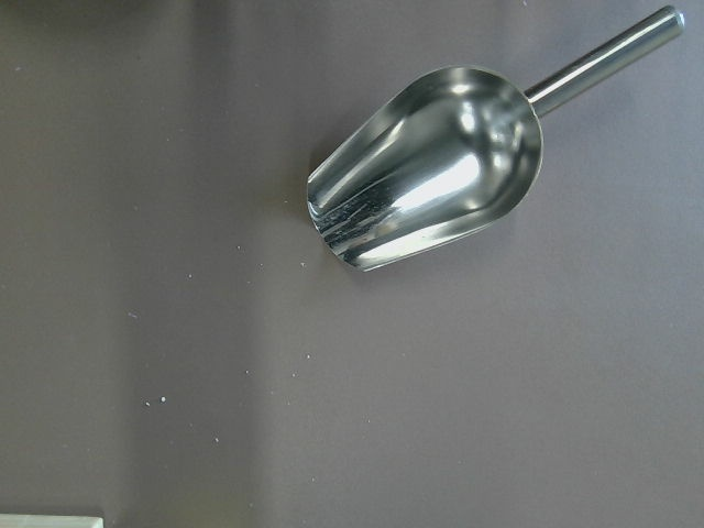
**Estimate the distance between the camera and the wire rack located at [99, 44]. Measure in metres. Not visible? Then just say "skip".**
skip

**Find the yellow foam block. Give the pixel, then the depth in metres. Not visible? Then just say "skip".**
skip

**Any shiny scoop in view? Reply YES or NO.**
YES

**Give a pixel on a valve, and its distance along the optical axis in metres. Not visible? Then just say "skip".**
skip

